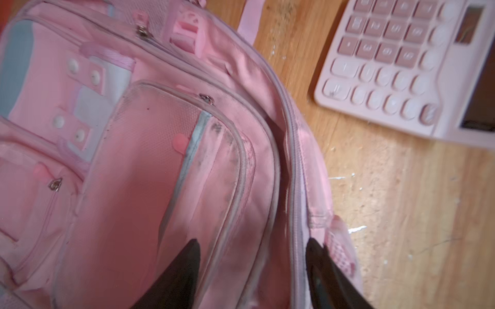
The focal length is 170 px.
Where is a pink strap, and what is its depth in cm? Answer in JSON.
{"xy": [248, 28], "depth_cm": 20.6}
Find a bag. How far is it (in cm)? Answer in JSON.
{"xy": [158, 147], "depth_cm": 15.2}
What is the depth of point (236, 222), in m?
0.128
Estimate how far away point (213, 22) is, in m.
0.162
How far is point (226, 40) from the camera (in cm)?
15.7
